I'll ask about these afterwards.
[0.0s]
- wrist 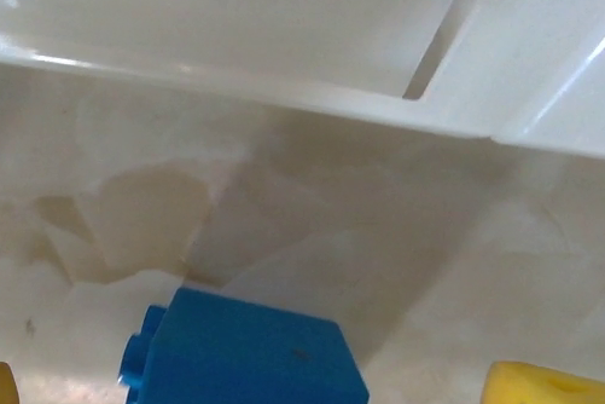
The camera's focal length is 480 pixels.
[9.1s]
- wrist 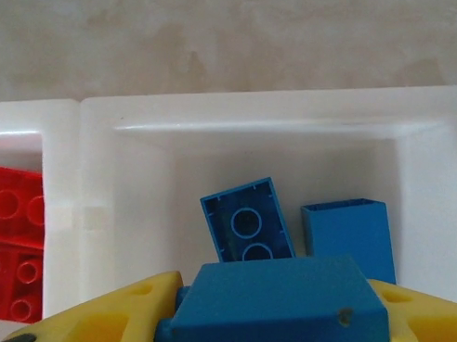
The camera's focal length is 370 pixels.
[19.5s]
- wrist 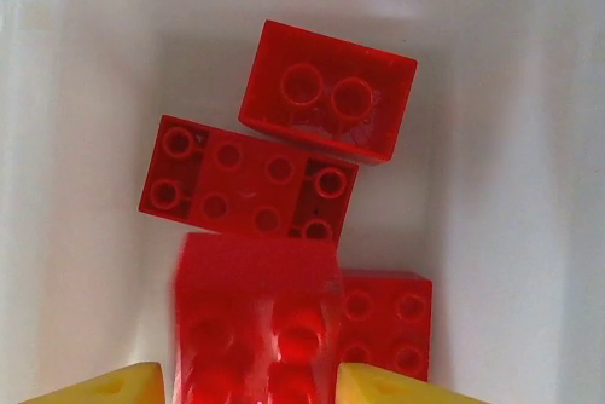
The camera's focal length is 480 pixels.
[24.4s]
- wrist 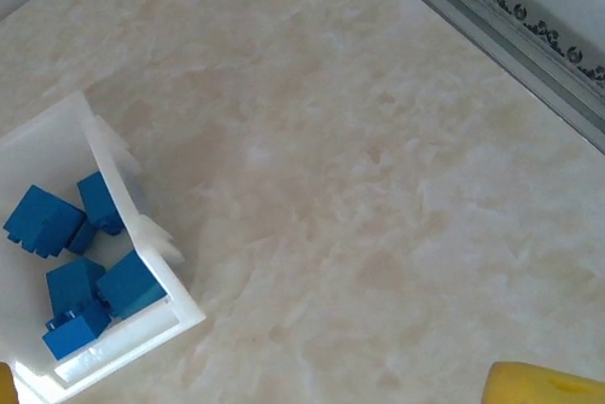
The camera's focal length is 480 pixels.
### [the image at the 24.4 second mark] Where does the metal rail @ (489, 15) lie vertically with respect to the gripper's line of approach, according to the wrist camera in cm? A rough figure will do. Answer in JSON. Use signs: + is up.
{"up_cm": 5}

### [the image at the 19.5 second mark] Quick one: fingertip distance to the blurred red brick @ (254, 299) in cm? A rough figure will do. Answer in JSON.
{"value_cm": 2}

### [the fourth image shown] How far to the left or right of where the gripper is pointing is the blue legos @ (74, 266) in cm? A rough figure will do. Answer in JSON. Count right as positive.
{"right_cm": -13}

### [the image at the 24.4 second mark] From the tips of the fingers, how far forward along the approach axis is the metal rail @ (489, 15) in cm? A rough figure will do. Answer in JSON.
{"value_cm": 36}

